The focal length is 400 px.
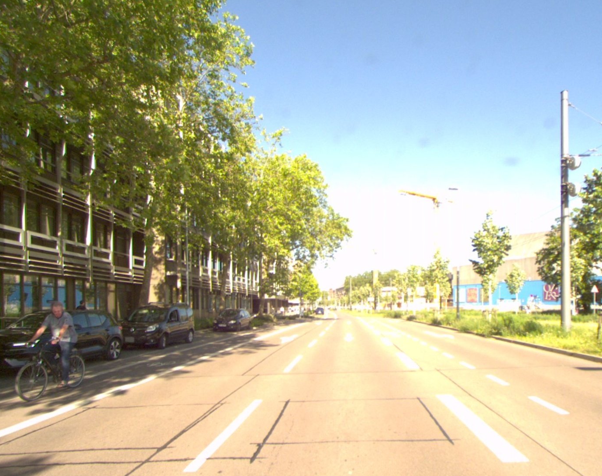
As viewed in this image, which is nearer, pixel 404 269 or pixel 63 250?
pixel 63 250

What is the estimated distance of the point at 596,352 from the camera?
9.64 m

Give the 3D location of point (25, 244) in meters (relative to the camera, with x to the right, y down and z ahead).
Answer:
(-13.47, 0.56, 21.96)

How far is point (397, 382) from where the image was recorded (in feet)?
26.4

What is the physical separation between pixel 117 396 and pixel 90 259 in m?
20.8

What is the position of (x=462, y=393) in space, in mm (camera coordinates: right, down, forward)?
(3059, 2875, 6772)

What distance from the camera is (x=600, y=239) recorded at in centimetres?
1056

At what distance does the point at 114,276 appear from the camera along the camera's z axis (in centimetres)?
2912

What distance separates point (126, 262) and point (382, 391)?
29.4 m

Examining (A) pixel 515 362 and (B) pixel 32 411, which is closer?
(B) pixel 32 411

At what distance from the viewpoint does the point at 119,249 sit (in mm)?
34383

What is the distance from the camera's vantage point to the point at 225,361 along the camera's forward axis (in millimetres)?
12603

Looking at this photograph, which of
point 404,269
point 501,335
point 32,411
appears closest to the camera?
point 32,411

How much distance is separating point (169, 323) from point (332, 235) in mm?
24839

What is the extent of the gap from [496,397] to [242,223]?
24405 millimetres

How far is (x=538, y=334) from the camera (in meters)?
13.7

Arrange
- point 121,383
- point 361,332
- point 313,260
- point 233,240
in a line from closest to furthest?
point 121,383, point 361,332, point 233,240, point 313,260

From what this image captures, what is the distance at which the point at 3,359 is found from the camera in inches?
378

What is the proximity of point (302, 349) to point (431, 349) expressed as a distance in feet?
16.1

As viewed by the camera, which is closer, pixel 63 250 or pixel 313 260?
pixel 63 250

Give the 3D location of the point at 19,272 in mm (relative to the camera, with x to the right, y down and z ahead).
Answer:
(-14408, 2047, 22723)

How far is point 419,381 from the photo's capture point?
26.4ft

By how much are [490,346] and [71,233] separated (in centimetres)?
2540
